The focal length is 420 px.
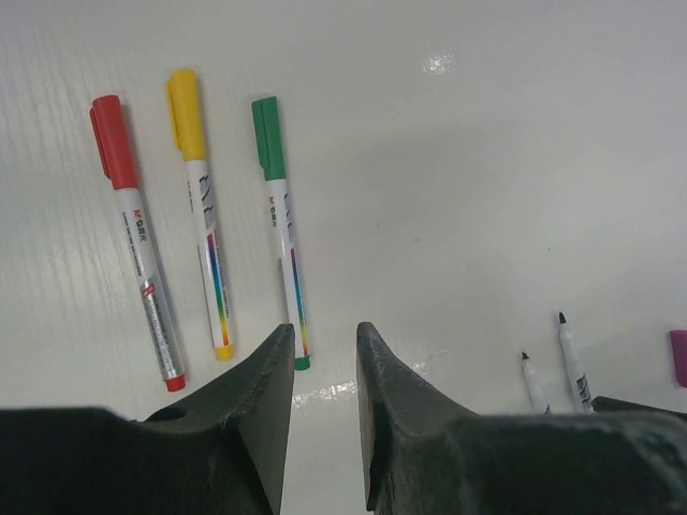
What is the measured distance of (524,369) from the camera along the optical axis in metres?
0.259

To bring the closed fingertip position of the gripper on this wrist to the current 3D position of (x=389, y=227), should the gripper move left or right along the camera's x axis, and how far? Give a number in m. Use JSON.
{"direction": "right", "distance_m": 0.030}

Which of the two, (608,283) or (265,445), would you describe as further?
(608,283)

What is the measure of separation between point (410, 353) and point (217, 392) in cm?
16.9

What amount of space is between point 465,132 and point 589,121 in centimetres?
8.7

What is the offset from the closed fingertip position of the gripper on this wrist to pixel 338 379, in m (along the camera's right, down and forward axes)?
(0.002, 0.041, 0.083)

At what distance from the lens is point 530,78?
0.245 m

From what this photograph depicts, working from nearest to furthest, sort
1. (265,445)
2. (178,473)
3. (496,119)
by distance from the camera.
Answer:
(178,473)
(265,445)
(496,119)

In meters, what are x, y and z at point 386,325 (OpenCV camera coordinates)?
(0.021, 0.036, 0.236)

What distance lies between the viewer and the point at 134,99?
19.5cm

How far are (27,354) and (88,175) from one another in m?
0.089

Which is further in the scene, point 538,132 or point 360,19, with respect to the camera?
point 538,132

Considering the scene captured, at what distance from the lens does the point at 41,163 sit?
0.616 ft

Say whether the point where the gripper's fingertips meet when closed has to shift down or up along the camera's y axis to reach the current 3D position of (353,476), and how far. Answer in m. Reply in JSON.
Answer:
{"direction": "down", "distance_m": 0.099}

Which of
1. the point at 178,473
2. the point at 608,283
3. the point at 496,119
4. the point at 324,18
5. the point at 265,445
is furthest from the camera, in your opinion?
the point at 608,283

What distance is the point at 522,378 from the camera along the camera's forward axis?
261 millimetres

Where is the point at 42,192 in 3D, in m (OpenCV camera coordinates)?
(-0.140, -0.031, 0.189)

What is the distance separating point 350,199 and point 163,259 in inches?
3.91

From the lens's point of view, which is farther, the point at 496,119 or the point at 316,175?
the point at 496,119

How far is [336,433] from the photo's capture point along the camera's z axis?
234 mm

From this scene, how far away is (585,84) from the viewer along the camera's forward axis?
25.4 cm

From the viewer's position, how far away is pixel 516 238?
251 mm

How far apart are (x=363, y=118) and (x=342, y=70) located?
27 millimetres

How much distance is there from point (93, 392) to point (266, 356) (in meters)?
0.143

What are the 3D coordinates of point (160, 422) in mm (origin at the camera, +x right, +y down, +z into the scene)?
(-30, 26, 66)

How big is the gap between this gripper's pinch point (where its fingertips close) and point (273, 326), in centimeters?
7.9

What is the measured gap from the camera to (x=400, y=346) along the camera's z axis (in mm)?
239
